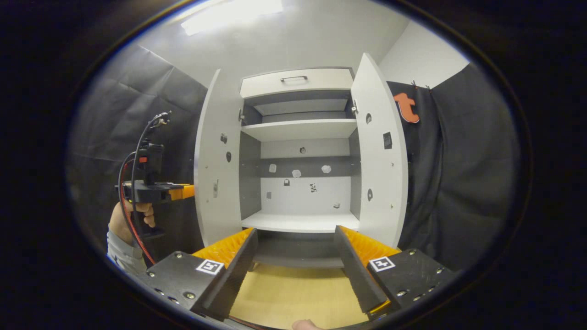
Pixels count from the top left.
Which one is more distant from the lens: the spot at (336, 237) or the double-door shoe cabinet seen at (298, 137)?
The double-door shoe cabinet seen at (298, 137) is more distant.
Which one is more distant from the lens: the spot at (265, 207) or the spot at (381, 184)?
The spot at (265, 207) is more distant.
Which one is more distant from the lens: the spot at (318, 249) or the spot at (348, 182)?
The spot at (348, 182) is more distant.
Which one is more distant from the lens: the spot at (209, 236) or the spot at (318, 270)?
The spot at (318, 270) is more distant.
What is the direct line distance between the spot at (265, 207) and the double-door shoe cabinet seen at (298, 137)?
Best guess: 41.9 cm.
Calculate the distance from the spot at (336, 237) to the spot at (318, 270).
Straight line: 48.5 cm.
